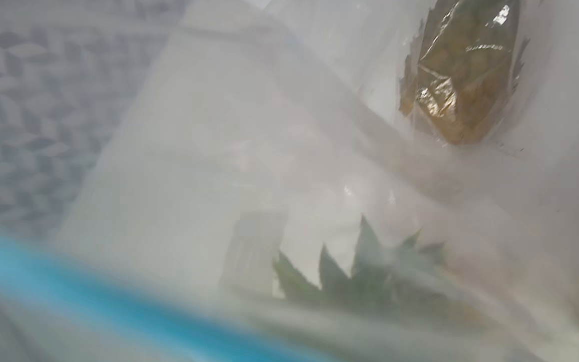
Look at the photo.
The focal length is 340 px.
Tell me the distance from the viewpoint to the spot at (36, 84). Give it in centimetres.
It's 50.8 cm away.
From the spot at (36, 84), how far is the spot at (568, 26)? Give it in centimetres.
I'd say 63.1 cm.
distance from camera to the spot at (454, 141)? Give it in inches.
The depth is 11.5 in.
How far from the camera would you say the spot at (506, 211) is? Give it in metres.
Roughly 0.265 m.
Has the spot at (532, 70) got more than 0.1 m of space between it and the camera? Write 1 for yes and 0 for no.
1
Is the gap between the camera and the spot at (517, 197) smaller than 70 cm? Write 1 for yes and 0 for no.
1
